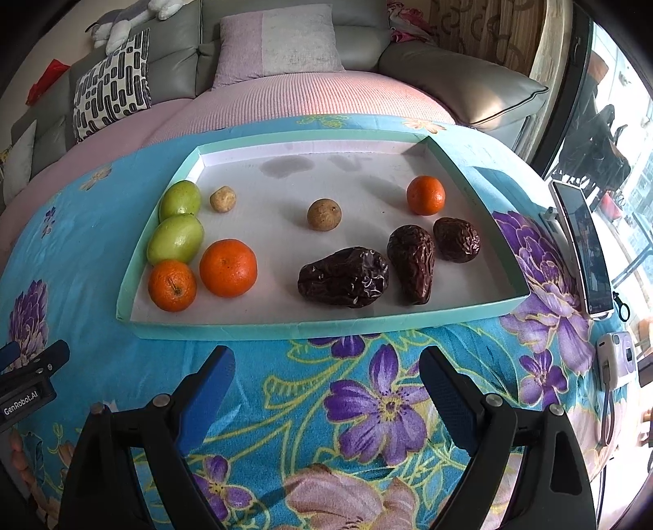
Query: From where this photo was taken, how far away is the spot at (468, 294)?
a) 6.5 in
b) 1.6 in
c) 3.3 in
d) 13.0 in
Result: a
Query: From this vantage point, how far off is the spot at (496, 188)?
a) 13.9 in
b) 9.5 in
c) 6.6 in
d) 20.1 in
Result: b
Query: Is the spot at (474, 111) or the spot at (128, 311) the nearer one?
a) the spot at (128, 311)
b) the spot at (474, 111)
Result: a
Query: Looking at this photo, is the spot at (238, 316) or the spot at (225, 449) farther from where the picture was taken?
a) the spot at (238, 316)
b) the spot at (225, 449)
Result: a
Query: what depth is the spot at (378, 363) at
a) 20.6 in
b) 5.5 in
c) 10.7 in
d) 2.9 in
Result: b
